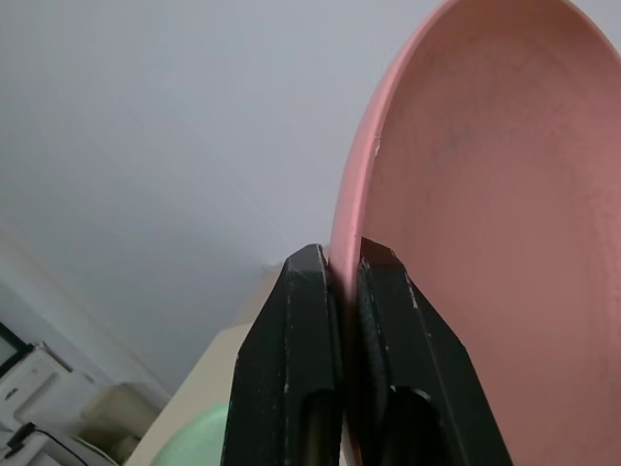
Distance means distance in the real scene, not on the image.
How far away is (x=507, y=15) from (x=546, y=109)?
0.05 meters

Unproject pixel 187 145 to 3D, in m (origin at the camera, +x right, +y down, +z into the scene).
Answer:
(-0.251, -0.178, 0.874)

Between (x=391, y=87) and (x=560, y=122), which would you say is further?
(x=560, y=122)

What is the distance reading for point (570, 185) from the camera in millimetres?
182

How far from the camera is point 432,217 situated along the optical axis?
130 mm

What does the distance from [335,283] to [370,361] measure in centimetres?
1.6

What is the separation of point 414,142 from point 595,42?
0.315 feet

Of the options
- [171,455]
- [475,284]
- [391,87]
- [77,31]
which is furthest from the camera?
[77,31]

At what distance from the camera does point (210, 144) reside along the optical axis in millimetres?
852

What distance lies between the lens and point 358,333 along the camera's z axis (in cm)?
7.3

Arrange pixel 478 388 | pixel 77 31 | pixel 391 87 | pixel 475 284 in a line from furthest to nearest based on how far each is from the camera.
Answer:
1. pixel 77 31
2. pixel 475 284
3. pixel 391 87
4. pixel 478 388

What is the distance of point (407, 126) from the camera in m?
0.12

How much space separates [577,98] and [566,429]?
4.86 inches

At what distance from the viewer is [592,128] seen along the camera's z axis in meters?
0.18

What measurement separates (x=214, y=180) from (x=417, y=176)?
2.672 ft

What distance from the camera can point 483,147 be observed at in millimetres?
151

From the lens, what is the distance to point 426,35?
104 millimetres

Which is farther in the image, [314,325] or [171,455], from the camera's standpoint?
[171,455]

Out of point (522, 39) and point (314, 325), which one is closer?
point (314, 325)

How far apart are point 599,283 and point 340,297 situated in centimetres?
15.5

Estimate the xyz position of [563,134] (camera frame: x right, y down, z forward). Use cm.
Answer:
(10.1, -3.9, 17.8)

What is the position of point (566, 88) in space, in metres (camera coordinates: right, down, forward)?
(0.099, -0.056, 0.171)

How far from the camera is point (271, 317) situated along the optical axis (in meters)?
0.07
